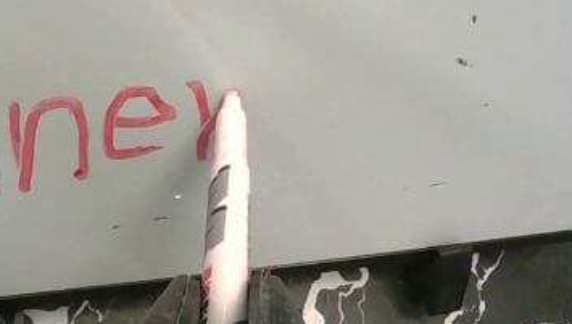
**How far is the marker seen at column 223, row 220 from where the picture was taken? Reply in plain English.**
Depth: 15.4 cm.

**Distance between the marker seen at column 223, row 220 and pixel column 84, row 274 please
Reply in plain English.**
Looks like 8.4 cm.

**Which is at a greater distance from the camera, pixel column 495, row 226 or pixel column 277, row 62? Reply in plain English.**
Pixel column 495, row 226, it's more distant.

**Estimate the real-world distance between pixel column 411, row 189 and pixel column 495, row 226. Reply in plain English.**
Around 3.9 cm, point to point.

